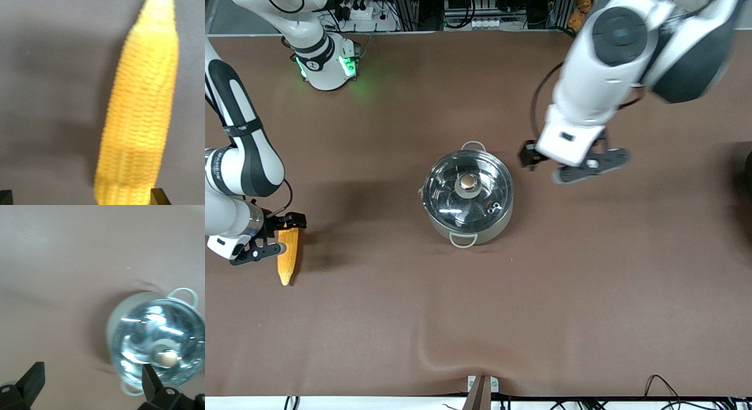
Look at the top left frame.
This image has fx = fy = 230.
(1) Find the depth of the corn @ (x=141, y=125).
(A) 41.1 centimetres (B) 16.6 centimetres (C) 64.7 centimetres (D) 26.2 centimetres
Solution: B
(2) how far sideways is the corn @ (x=141, y=125) from the tool tip
(A) left: 4.2 centimetres (B) right: 4.2 centimetres
Solution: B
